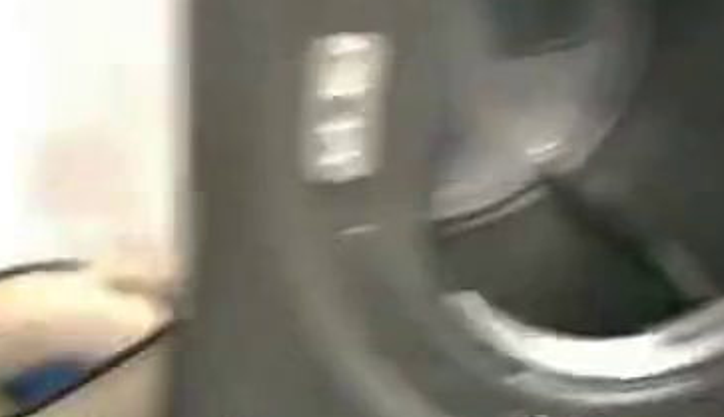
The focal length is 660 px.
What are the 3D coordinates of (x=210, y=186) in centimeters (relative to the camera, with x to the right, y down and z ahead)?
(-9.2, -1.3, 40.6)

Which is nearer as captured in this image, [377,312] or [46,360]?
[377,312]

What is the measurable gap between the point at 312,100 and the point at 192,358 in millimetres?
195

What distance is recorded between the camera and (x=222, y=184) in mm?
405

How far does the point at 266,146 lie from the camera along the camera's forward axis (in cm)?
39.5

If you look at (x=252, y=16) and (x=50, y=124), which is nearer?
(x=252, y=16)

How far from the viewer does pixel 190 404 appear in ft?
1.511

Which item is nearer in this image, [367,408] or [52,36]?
[367,408]

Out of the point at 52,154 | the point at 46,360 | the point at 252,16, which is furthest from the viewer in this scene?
the point at 52,154

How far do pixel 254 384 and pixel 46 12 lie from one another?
31.60 inches

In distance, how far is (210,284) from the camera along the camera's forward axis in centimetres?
42.6

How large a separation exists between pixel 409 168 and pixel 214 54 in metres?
0.134

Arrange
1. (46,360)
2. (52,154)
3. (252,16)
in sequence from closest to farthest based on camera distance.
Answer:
1. (252,16)
2. (46,360)
3. (52,154)

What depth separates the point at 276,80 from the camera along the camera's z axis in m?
0.382

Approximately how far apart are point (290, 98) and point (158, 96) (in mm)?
769

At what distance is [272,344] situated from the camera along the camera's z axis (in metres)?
0.443

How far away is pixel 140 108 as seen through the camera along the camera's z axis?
3.575 ft

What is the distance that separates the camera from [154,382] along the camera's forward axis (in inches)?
30.09

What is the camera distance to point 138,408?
0.753 m

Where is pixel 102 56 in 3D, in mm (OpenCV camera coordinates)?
(-403, -233, 1052)

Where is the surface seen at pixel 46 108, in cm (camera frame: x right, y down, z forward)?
(-49.8, -15.5, 106.1)

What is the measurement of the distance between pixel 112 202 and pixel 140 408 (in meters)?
0.477

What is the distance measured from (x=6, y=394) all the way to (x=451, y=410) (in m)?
0.607
